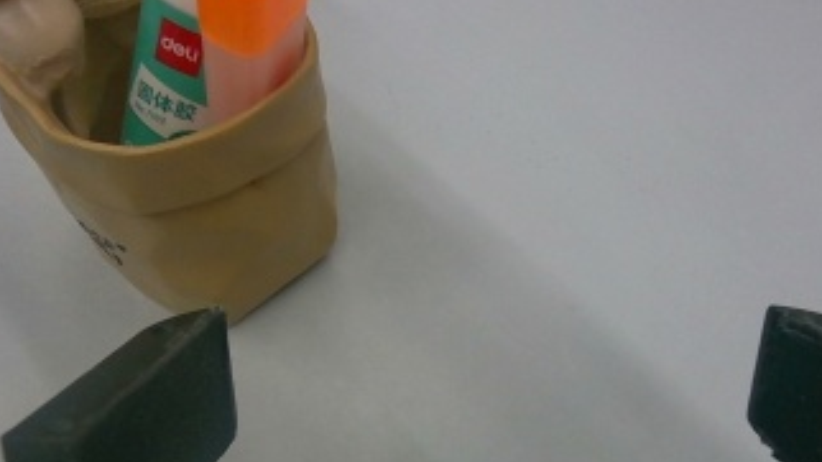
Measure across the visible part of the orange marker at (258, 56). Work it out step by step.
Real size ≈ 2.0 cm
Opposite edges: (205, 56), (302, 56)
Apparent size = 302 − 205 = 97 px
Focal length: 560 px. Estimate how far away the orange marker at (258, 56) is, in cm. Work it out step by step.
Depth = focal length × real size / apparent size = 560 × 2.0 / 97 = 11.5 cm
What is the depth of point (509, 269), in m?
0.191
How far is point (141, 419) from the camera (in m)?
0.068
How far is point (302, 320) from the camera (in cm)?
17.5
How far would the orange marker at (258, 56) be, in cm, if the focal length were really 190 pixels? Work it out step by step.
Depth = focal length × real size / apparent size = 190 × 2.0 / 97 = 3.9 cm
